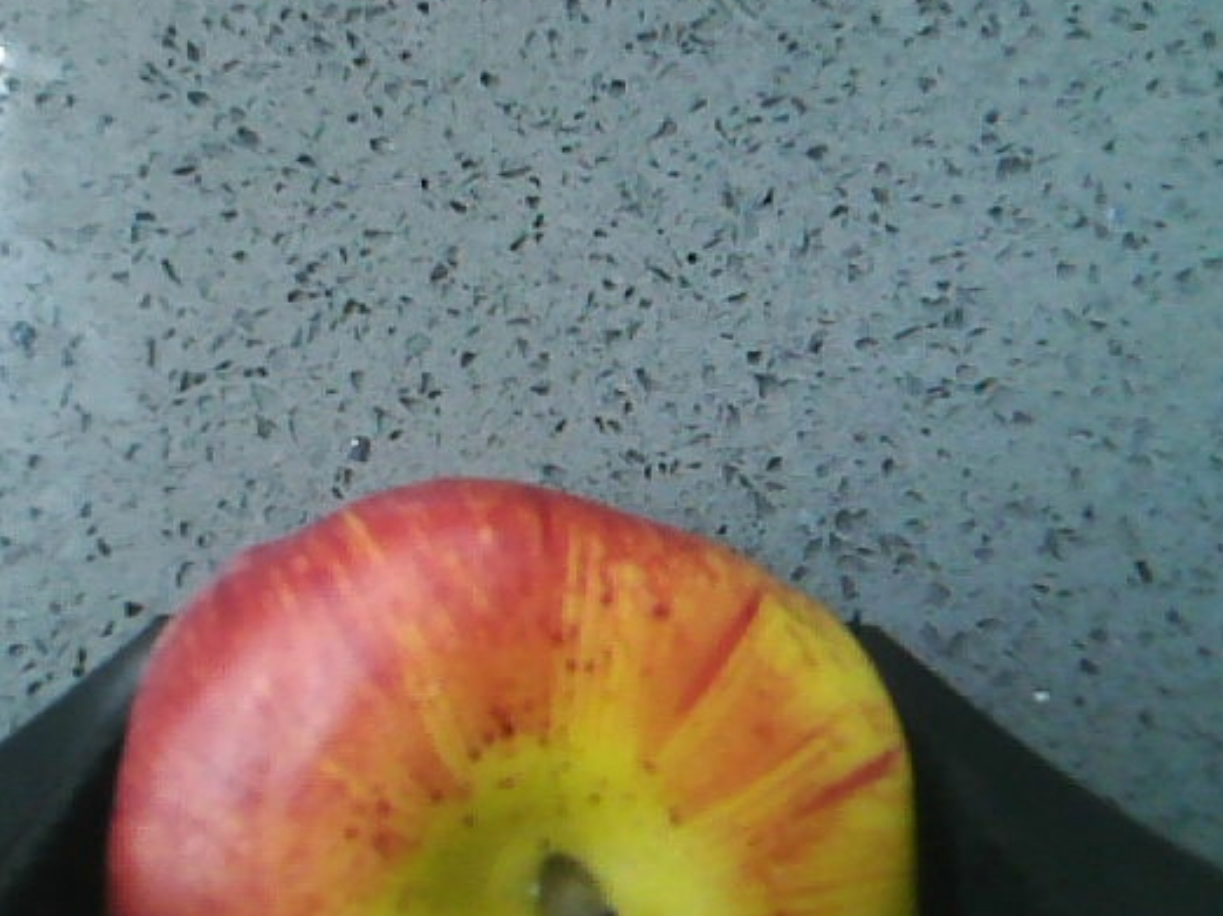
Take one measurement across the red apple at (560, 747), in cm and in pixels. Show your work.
Actual size ≈ 6.2 cm
Opposite edges: (127, 747), (905, 747)
Size in the image = 905 - 127 = 778 px
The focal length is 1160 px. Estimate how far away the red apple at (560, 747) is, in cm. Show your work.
Depth = focal length * actual size / size in the image = 1160 * 6.2 / 778 = 9.2 cm
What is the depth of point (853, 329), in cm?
16.0
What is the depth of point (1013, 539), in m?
0.16
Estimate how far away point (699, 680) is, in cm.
9.2
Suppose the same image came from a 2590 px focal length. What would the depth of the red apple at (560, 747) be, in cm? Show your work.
Depth = focal length * actual size / size in the image = 2590 * 6.2 / 778 = 20.6 cm
